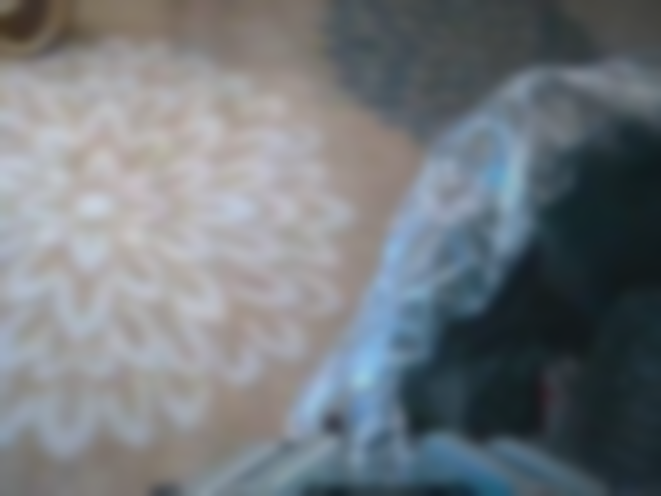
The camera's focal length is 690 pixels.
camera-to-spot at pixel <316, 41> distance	79 centimetres.
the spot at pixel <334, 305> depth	59 centimetres.
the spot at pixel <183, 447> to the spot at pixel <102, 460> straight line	6 centimetres.
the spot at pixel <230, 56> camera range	75 centimetres.
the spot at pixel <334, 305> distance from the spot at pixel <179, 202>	17 centimetres.
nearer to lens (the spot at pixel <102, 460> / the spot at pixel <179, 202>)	The spot at pixel <102, 460>.
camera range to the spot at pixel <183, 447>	50 centimetres.
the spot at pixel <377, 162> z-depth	70 centimetres.
